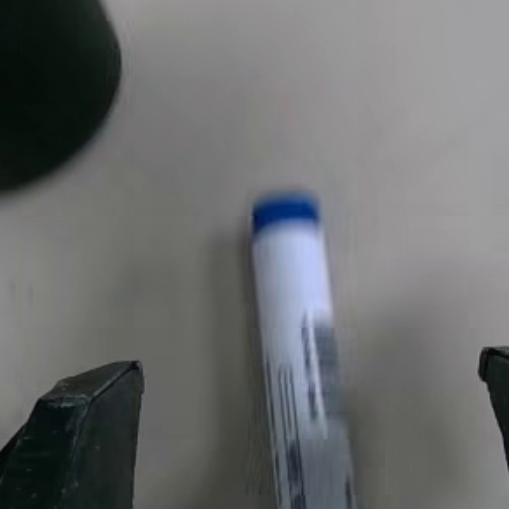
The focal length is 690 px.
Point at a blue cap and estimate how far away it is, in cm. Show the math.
Position in the image: (283, 208)
Edges: (253, 217), (317, 205)
Apparent size = √((317 − 253)² + (217 − 205)²) = 65 px
Real size ≈ 1.2 cm
Depth = focal length × real size / apparent size = 690 × 1.2 / 65 = 12.7 cm
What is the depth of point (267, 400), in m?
0.118
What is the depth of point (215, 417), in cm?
12.2
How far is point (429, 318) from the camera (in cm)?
12.0
